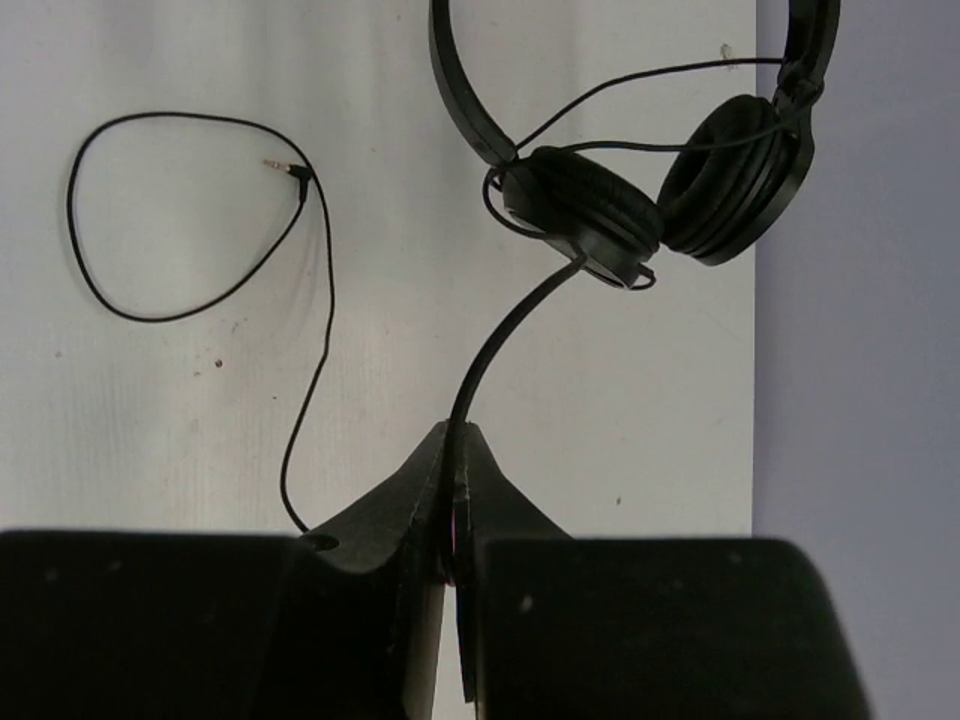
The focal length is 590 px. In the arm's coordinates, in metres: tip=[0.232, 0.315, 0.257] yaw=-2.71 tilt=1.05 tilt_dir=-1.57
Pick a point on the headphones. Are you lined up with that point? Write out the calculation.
Headphones: pixel (600, 210)
Going straight down, the gripper lands at: (230, 403)
Offset right in the picture ≈ 0.091 m
Offset up in the picture ≈ 0.081 m
Picture right, in the arm's axes = (cos(yaw), sin(yaw)) = (cos(-2.71), sin(-2.71)) = (-0.908, -0.418)
Picture up, in the arm's axes = (-sin(yaw), cos(yaw)) = (0.418, -0.908)
Move = offset right * picture right + offset up * picture up = 0.091 * (-0.908, -0.418) + 0.081 * (0.418, -0.908) = (-0.049, -0.112) m
Goal = tip + move = (0.232, 0.315) + (-0.049, -0.112) = (0.183, 0.203) m
Length of the move = sqrt((-0.049)^2 + (-0.112)^2) = 0.122 m
Lined up (within 0.02 m)? 0.122 >= 0.02, so no
